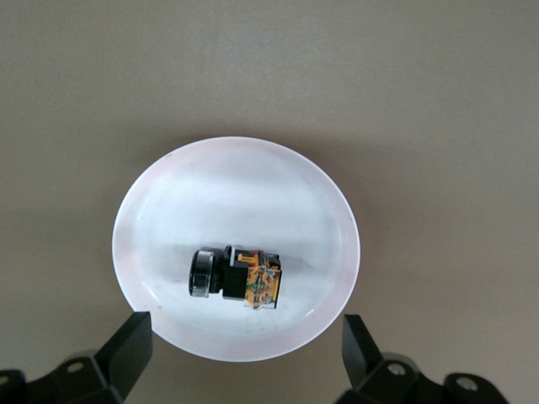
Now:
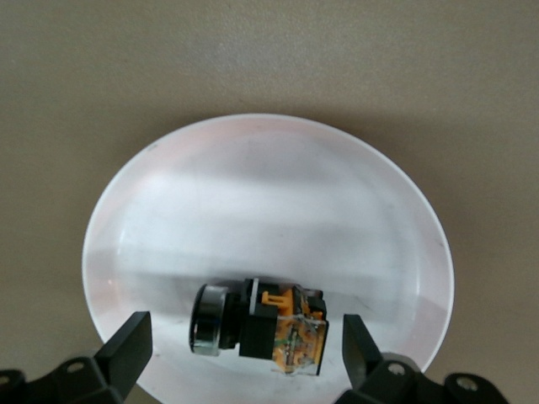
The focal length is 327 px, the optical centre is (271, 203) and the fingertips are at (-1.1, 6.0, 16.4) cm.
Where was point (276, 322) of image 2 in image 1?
[247, 271]
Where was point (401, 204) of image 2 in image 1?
[328, 195]
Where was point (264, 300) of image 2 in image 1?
[239, 259]
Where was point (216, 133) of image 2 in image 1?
[208, 148]
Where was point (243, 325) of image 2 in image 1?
[226, 273]
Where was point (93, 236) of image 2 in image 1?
[120, 218]
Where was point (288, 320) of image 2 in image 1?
[255, 269]
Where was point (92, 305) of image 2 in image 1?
[117, 266]
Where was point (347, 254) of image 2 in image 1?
[294, 228]
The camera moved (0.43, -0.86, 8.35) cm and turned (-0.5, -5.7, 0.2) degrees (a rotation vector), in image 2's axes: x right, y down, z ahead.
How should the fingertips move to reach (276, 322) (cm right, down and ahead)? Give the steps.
Match in image 1: (247, 271)
Lens distortion: small
With the camera's turn undone = (247, 271) rotated by (0.5, 5.7, -0.2) degrees = (280, 268)
Shift in y = 268 − 322 = -54 px
Pixels from centre = 268 − 203 = 65 px
Depth = (focal length × move down − pixels from centre × move ahead) ÷ shift = (327 × (-0.86) − 65 × 8.35) ÷ (-54) = (-281.22 − 542.75) ÷ (-54) = -823.97 ÷ (-54) = 15.3 cm
Right of the camera = (x − centre x) × depth ÷ focal length = (276 − 271) × 15.3 ÷ 327 = 0.2 cm
Down from the camera = (y − centre y) × depth ÷ focal length = (322 − 203) × 15.3 ÷ 327 = 5.6 cm
From the fingertips = (right, down, depth) − fingertips = (0.2, 5.6, 15.3) − (-1.1, 6.0, 16.4) = (1.3, -0.4, -1.1) cm
Between the fingers? yes
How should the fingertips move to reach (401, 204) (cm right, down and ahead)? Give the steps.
Match in image 1: (328, 195)
Lens distortion: small
With the camera's turn undone = (328, 195) rotated by (0.5, 5.7, -0.2) degrees = (362, 192)
Shift in x = 362 − 401 = -39 px
Pixels from centre = 362 − 271 = 91 px
Depth = (focal length × move right − pixels from centre × move ahead) ÷ shift = (327 × 0.43 − 91 × 8.35) ÷ (-39) = (140.61 − 759.85) ÷ (-39) = -619.24 ÷ (-39) = 15.9 cm
Right of the camera = (x − centre x) × depth ÷ focal length = (401 − 271) × 15.9 ÷ 327 = 6.3 cm
Down from the camera = (y − centre y) × depth ÷ focal length = (204 − 203) × 15.9 ÷ 327 = 0.0 cm
From the fingertips = (right, down, depth) − fingertips = (6.3, 0.0, 15.9) − (-1.1, 6.0, 16.4) = (7.4, -6.0, -0.5) cm
Between the fingers? no
